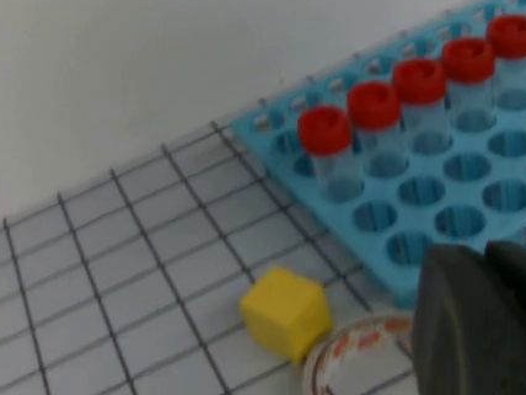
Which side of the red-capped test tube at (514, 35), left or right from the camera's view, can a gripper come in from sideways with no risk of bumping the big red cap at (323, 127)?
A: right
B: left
A: right

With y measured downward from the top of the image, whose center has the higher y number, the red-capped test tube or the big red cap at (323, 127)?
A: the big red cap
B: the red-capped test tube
A: the big red cap

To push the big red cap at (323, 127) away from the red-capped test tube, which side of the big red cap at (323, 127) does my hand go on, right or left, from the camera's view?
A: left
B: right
B: right

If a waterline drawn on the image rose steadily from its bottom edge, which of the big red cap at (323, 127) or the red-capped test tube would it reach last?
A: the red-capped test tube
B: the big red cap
A: the red-capped test tube

